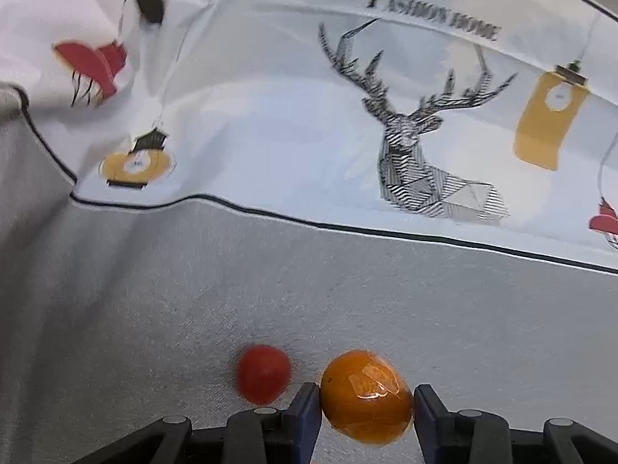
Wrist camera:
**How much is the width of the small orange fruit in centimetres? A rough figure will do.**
4 cm wide.

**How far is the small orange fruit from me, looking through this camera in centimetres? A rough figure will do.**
About 14 cm.

